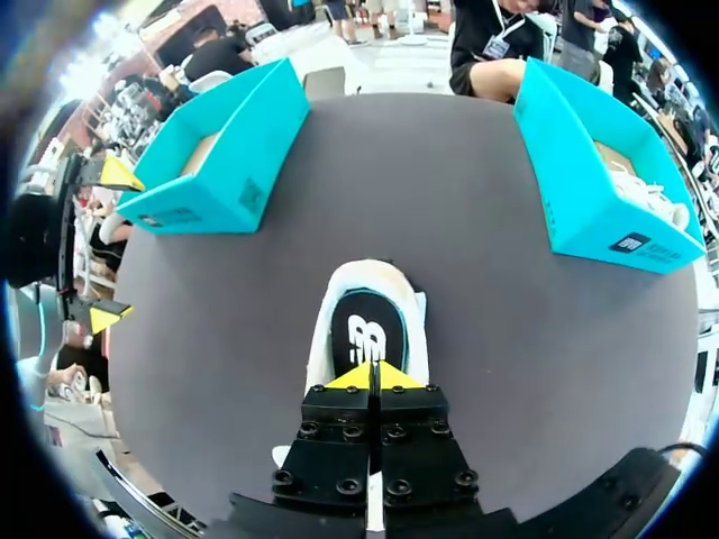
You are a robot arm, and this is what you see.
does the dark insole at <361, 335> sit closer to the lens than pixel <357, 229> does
Yes.

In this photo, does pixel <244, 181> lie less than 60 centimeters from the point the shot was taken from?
Yes.

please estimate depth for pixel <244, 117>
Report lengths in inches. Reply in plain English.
Looking through the camera, pixel <244, 117> is about 8.8 inches away.

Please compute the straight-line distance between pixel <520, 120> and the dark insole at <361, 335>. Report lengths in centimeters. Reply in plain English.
A straight line from pixel <520, 120> to the dark insole at <361, 335> would be 43.3 centimeters long.

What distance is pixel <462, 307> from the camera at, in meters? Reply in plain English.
Looking through the camera, pixel <462, 307> is about 0.246 meters away.

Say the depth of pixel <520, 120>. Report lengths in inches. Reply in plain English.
The range from the camera to pixel <520, 120> is 11.5 inches.

